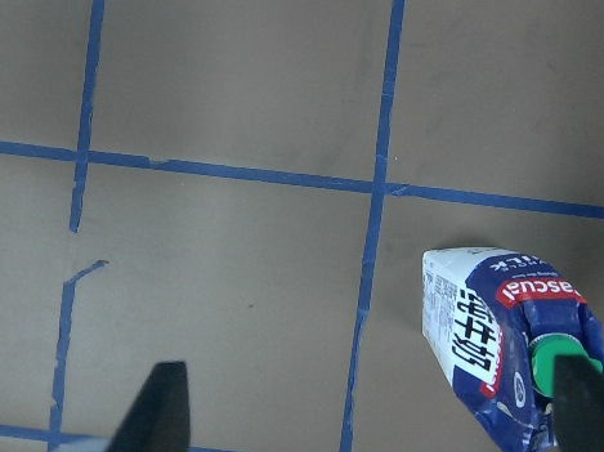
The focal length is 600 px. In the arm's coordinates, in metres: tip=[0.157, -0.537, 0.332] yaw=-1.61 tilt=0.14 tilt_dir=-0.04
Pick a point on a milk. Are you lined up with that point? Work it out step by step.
Milk: pixel (513, 354)
Spot straight below the gripper: (339, 235)
Gap right in the image ≈ 0.089 m
Gap up in the image ≈ -0.047 m
Image right, in the arm's axes = (cos(yaw), sin(yaw)) = (cos(-1.61), sin(-1.61)) = (-0.039, -0.999)
Image up, in the arm's axes = (-sin(yaw), cos(yaw)) = (0.999, -0.039)
Move = gap right * image right + gap up * image up = 0.089 * (-0.039, -0.999) + (-0.047) * (0.999, -0.039) = (-0.050, -0.087) m
Goal = tip + move = (0.157, -0.537) + (-0.050, -0.087) = (0.107, -0.624) m
Length of the move = sqrt((-0.050)^2 + (-0.087)^2) = 0.100 m
Lined up (within 0.02 m)? 0.100 >= 0.02, so no
